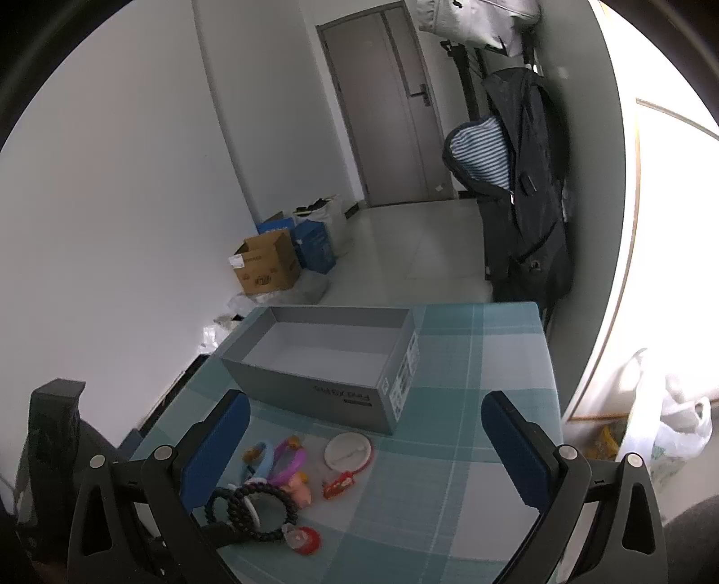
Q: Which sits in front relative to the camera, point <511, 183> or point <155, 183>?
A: point <511, 183>
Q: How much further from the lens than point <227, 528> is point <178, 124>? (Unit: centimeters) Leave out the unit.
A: 68.1
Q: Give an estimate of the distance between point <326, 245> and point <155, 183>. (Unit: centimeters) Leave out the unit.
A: 97.4
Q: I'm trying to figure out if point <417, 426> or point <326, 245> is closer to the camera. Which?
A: point <417, 426>
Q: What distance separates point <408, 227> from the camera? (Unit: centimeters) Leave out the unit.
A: 188.5
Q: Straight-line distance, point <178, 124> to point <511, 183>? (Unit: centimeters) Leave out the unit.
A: 132.0
